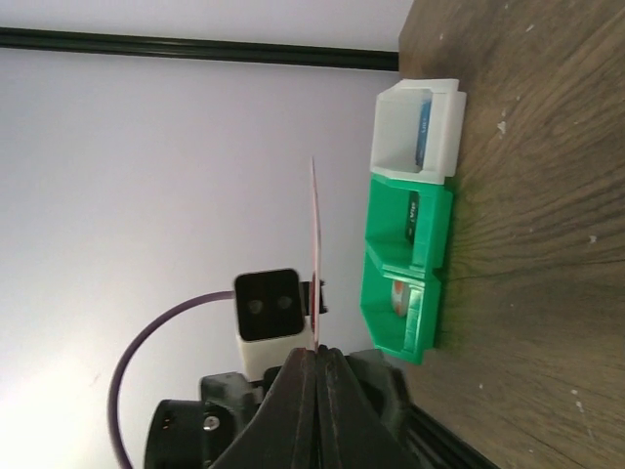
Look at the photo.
I need the depth offset of the surface at (x=164, y=196) relative to the green bin at pixel (x=405, y=270), please.
approximately 0.267 meters

What distance separates the white bin at pixel (x=415, y=132) from the camera?
approximately 0.606 meters

camera to the surface at (x=331, y=246) distance pls
approximately 0.767 meters

What is the true 3D distance from the surface at (x=331, y=246) to the white bin at pixel (x=415, y=132)?
approximately 0.277 meters

From this vantage point, how far off is the surface at (x=218, y=329)?
approximately 0.718 meters

Checking: how far is the surface at (x=461, y=327) from my camera right now?
approximately 0.453 meters

For the surface at (x=70, y=241) and the surface at (x=606, y=307), which is farther from the camera?
the surface at (x=70, y=241)

